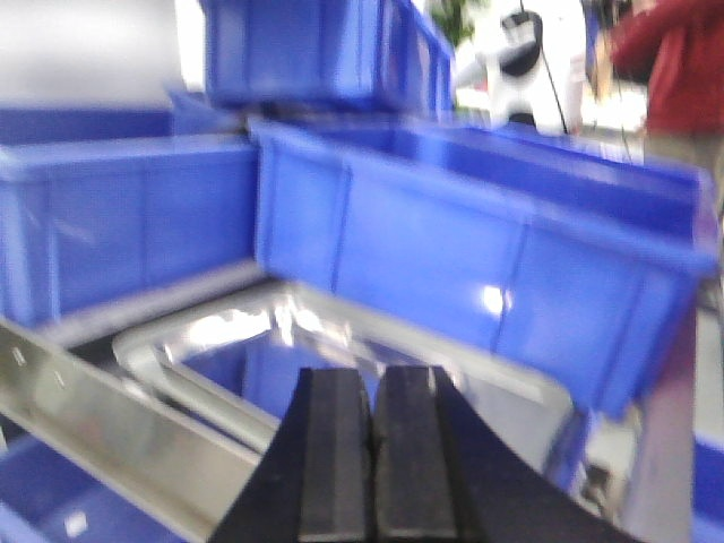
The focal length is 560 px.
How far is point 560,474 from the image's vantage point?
1.381 feet

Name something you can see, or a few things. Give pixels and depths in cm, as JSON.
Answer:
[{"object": "silver tray", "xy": [341, 339], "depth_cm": 55.6}, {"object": "blue bin", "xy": [475, 238], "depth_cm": 52.0}]

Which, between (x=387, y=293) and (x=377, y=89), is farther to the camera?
(x=377, y=89)

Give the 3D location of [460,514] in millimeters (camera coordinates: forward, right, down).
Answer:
(75, 13, 35)

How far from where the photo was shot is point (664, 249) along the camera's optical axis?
445mm

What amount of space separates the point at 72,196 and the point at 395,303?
32.4 centimetres

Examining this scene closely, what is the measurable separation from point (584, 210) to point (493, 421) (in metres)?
0.459

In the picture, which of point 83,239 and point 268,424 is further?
point 83,239

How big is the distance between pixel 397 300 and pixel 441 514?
0.508 meters

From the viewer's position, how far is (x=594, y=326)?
492 millimetres

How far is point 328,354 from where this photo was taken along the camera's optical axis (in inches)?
21.26

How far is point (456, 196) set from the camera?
0.513 meters

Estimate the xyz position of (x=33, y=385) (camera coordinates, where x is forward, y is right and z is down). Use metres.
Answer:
(0.487, -0.283, 0.115)

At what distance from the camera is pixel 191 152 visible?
60.8 centimetres

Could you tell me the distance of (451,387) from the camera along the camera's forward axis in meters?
0.108

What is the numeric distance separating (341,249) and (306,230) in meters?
0.047

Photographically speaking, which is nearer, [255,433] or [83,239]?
[255,433]

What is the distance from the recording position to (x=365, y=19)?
0.775 metres
